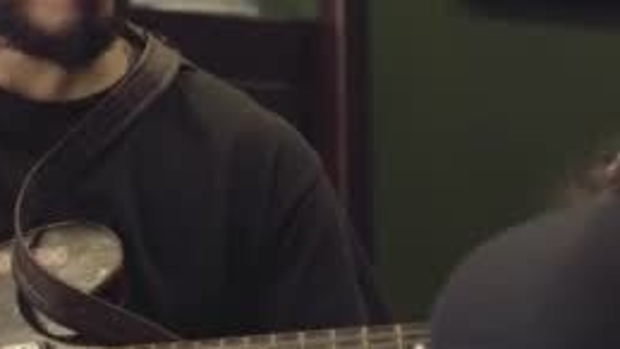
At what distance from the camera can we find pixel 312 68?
2.10m

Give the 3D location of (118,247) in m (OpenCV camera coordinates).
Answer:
(-0.17, 0.06, 1.60)

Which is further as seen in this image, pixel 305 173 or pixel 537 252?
pixel 305 173

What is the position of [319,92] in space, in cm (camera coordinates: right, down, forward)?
(1, -10, 211)

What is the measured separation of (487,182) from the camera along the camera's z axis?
2.24m

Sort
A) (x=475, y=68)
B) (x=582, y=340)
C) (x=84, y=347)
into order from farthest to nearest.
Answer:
(x=475, y=68), (x=84, y=347), (x=582, y=340)

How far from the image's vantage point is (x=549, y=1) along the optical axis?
7.44 feet

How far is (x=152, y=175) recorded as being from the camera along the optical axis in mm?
1666

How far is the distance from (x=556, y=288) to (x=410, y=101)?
131 centimetres

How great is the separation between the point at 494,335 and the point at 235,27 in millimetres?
1142

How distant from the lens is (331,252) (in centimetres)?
169

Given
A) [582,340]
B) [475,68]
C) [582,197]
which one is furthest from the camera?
[475,68]

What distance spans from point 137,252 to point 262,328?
143 millimetres

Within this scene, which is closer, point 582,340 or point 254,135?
point 582,340

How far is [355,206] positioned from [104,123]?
533mm

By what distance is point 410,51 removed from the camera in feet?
7.14

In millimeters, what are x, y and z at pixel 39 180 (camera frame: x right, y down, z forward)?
(-242, 5, 1618)

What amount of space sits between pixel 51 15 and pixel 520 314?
88cm

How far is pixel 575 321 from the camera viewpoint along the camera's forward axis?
857mm

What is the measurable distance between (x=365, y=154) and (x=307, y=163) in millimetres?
405

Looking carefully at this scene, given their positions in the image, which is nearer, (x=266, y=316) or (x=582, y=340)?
(x=582, y=340)

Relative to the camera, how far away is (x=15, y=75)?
67.3 inches

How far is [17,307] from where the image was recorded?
156cm
